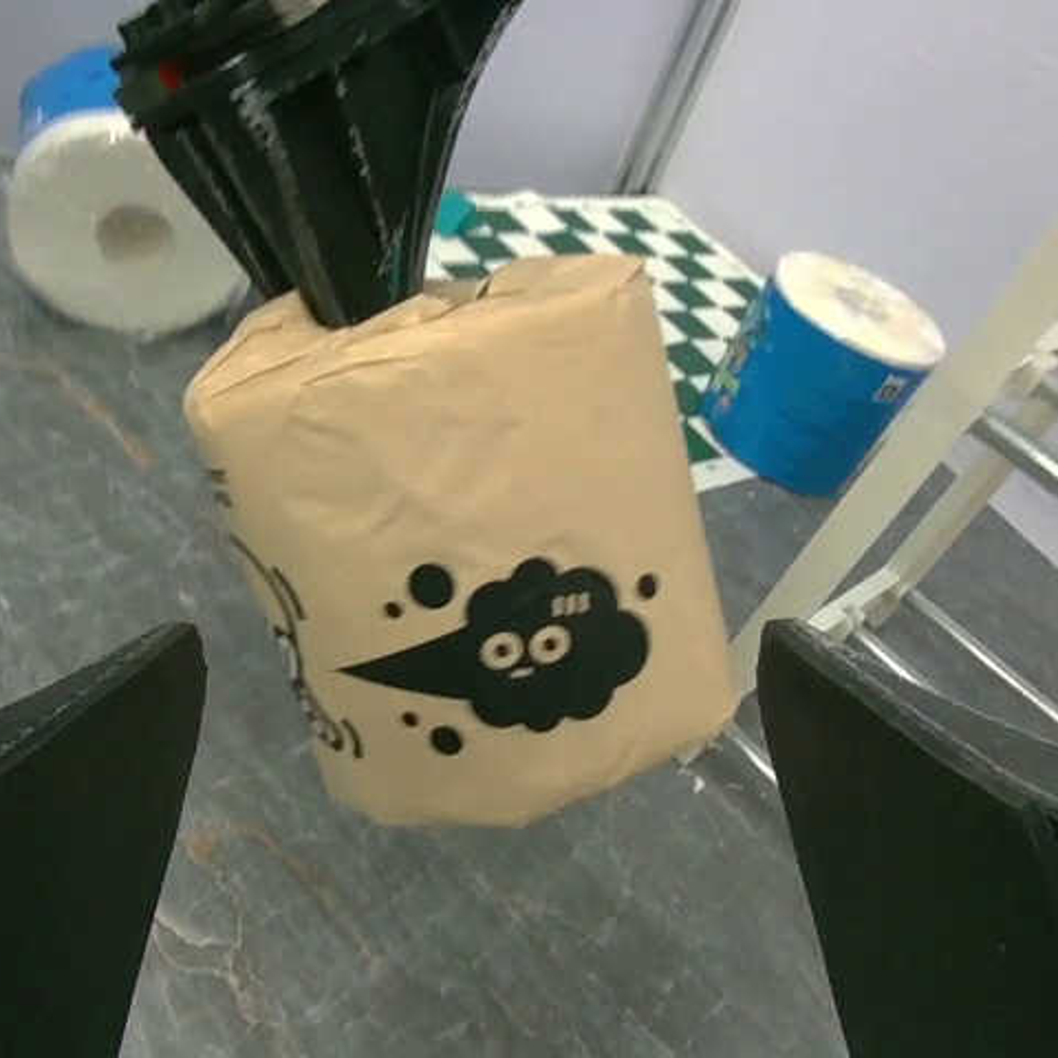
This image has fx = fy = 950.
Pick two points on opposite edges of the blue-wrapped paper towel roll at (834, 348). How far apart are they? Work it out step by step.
Physical size ≈ 14.0 cm
Opposite edges: (753, 470), (880, 280)
Apparent size = sqrt((880 - 753)^2 + (470 - 280)^2) = 229 px
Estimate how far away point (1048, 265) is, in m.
0.25
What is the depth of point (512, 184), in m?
0.87
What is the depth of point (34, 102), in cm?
45.4
